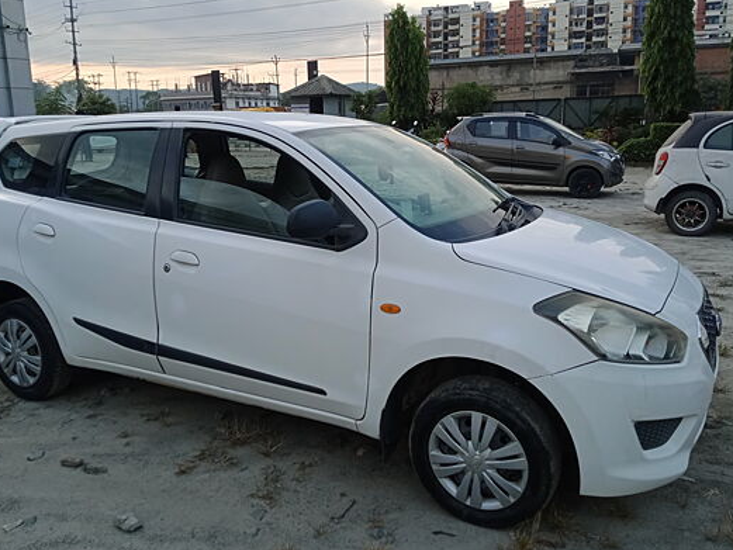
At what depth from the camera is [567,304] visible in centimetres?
246

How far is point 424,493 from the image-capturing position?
2951 millimetres

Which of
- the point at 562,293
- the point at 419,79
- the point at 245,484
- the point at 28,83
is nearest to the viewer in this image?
the point at 562,293

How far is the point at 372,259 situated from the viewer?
2711mm

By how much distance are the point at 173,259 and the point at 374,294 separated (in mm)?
1074

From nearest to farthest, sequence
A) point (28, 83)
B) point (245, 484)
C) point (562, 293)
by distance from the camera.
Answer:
point (562, 293), point (245, 484), point (28, 83)

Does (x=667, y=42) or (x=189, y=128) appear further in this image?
(x=667, y=42)

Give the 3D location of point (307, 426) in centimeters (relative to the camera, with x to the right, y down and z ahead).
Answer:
(-32, 82, 355)

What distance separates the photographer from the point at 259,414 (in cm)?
368

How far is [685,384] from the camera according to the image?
2.49 meters

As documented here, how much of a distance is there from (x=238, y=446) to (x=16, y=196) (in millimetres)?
1959

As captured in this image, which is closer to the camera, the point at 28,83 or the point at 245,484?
the point at 245,484

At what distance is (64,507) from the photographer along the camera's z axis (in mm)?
2891

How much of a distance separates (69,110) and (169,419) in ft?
188

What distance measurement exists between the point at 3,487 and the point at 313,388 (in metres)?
1.54

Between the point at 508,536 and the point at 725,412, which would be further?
the point at 725,412

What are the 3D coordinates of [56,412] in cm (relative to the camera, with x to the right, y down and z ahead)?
(-179, 80, 379)

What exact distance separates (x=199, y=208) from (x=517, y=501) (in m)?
1.96

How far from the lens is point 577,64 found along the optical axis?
142 ft

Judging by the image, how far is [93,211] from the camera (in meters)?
3.44

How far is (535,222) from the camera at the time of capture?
10.8 ft

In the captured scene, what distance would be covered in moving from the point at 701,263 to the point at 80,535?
6.45 meters

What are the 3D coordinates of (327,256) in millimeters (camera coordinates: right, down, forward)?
(-169, -80, 2787)
